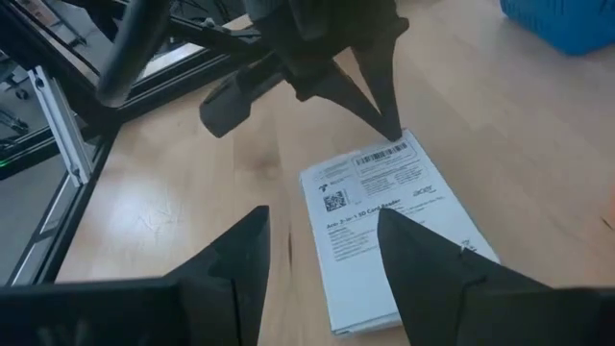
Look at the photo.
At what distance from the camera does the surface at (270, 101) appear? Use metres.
The depth is 0.34 metres.
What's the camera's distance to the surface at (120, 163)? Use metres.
That's 0.37 metres.
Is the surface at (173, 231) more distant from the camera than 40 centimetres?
No
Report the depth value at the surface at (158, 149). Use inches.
Approximately 14 inches.
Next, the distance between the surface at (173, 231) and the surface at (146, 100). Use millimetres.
Looks like 245 millimetres.
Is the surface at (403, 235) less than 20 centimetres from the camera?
Yes
